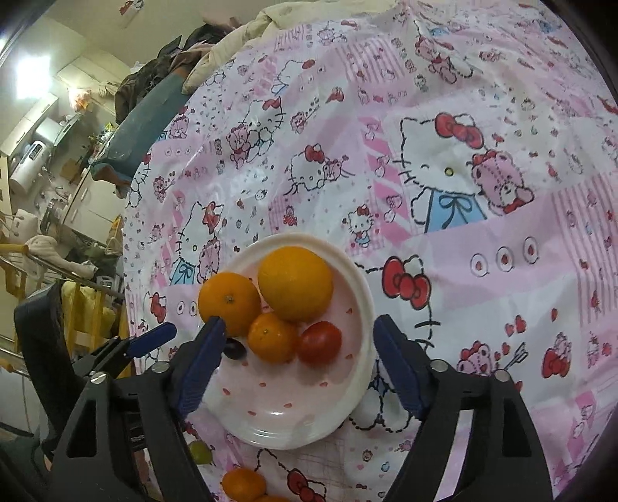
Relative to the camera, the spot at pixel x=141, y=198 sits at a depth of 40.0 cm.
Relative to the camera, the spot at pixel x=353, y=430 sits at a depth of 14.0 cm.
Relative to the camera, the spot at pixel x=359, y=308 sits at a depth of 16.7 cm.
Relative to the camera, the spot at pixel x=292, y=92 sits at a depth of 30.7 cm.
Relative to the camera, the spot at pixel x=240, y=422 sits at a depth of 17.5 cm.
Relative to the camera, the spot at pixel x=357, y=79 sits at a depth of 23.3 cm.
